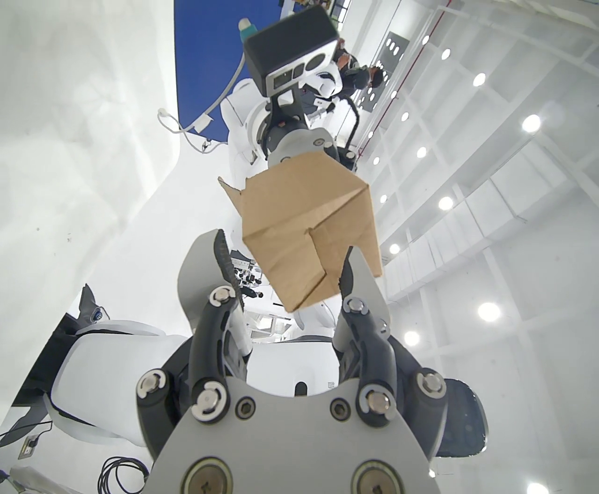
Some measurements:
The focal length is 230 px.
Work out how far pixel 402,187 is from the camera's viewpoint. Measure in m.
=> 6.218 meters
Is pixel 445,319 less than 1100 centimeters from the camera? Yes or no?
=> yes
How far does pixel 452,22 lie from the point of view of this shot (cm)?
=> 543.4 centimeters
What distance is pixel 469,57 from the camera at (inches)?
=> 192.8 inches
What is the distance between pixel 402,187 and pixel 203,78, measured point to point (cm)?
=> 646.6 centimeters
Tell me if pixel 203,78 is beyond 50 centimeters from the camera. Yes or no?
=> yes
